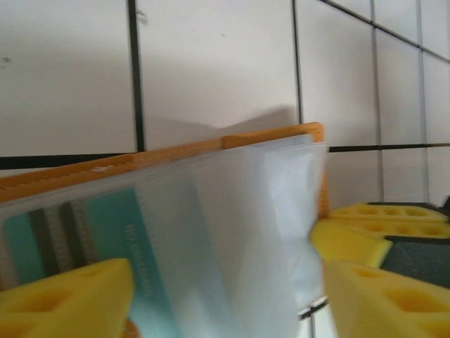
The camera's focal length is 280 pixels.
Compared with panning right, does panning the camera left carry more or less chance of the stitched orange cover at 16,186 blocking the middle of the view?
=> more
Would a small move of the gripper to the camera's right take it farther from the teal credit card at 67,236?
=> yes
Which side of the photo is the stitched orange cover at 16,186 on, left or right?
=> left
